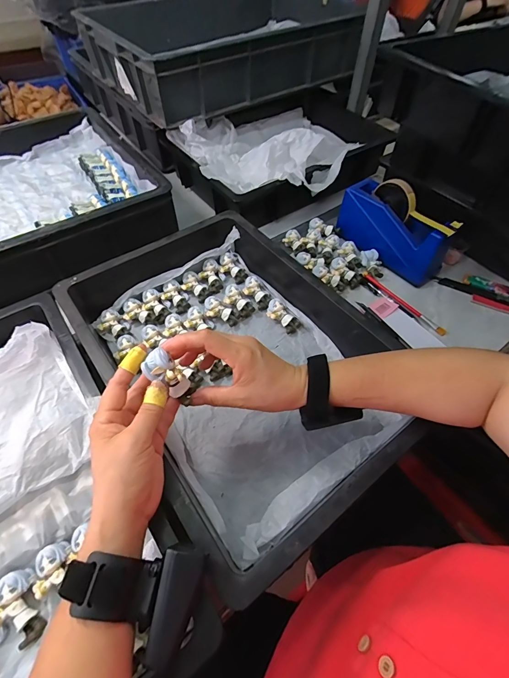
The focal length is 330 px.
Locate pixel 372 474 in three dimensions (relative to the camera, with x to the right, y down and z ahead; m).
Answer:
(0.113, 0.130, 0.313)

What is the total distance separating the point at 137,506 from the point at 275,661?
30.9 cm

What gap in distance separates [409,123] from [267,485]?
61.2 centimetres

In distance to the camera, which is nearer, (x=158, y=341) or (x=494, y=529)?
(x=158, y=341)

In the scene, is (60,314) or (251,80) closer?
(60,314)

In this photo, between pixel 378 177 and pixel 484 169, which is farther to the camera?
pixel 378 177

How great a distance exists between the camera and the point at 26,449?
1.131 ft

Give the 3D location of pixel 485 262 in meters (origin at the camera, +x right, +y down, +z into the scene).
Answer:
(0.400, -0.133, 0.567)

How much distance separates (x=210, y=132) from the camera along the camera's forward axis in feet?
2.45

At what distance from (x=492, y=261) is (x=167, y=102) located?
663mm

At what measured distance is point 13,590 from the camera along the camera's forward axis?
12.29 inches

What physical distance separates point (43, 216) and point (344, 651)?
748mm

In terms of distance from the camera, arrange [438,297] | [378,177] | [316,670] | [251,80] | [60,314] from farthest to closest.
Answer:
1. [378,177]
2. [251,80]
3. [438,297]
4. [60,314]
5. [316,670]

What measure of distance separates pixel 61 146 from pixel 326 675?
99.1cm

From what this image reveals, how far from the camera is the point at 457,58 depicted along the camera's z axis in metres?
0.90

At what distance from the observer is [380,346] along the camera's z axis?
41.7cm

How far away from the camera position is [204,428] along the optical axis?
433mm

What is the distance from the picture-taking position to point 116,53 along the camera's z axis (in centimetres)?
64.9

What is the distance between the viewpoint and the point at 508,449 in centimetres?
29.5

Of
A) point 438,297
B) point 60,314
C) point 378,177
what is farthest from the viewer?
point 378,177

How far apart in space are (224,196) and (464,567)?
62.8cm

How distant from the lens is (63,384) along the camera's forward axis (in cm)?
39.0

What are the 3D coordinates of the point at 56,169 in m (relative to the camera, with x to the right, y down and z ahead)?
(-0.429, -0.367, 0.709)
